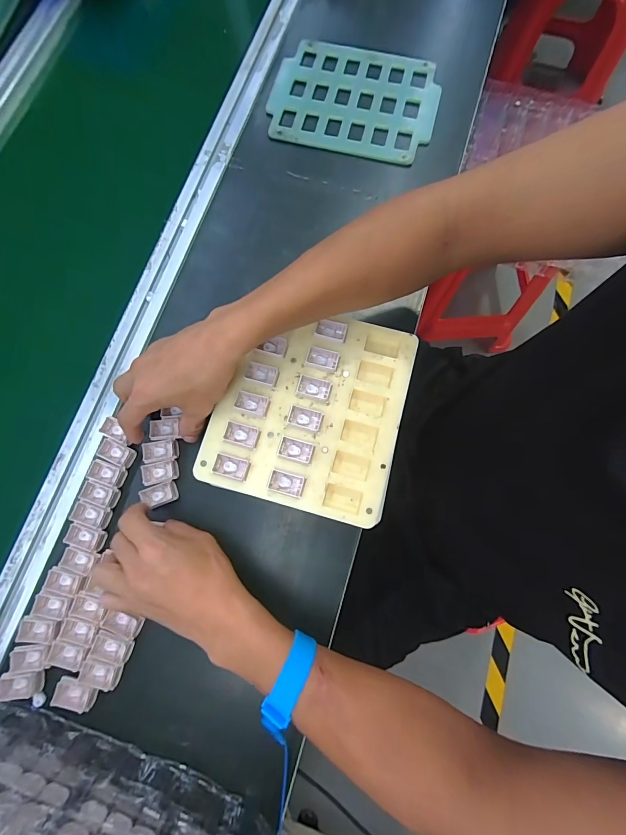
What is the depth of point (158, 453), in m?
0.39
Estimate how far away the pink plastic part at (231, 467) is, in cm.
34.8
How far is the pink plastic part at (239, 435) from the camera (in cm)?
35.5
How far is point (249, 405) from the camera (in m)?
0.36
